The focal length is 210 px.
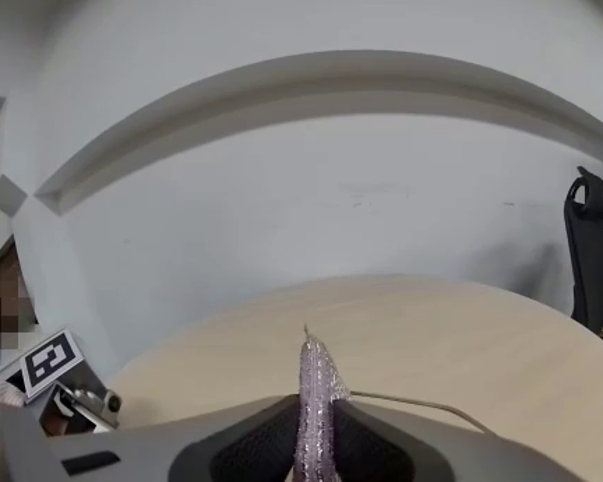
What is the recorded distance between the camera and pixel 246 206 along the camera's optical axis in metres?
0.791

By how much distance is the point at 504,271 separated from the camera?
722 millimetres

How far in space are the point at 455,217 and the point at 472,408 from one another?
76.6 centimetres

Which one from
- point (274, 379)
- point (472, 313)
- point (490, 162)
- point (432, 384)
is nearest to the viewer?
point (432, 384)

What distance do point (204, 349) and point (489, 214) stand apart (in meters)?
1.105

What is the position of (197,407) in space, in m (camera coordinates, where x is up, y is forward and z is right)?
(-0.233, 0.232, -0.160)

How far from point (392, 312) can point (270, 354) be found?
0.289 meters

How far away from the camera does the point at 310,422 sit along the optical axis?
0.263 ft

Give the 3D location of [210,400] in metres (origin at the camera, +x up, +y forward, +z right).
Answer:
(-0.229, 0.246, -0.143)

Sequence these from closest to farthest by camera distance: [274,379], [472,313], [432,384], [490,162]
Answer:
[432,384], [274,379], [472,313], [490,162]

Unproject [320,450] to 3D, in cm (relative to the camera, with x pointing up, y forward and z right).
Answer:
(-10.2, 7.2, 0.8)

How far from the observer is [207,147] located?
30.67 inches

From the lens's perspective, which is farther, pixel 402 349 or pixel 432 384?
pixel 402 349

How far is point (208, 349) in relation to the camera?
0.394 m

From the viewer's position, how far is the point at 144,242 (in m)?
0.843

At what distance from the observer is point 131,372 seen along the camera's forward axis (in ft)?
1.081

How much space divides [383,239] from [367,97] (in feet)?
1.758

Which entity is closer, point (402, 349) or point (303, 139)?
point (402, 349)

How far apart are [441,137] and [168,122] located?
3.468 feet

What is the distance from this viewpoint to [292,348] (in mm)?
358

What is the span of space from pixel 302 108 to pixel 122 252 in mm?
996

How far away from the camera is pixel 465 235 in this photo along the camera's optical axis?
0.729 m

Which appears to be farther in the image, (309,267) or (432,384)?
(309,267)
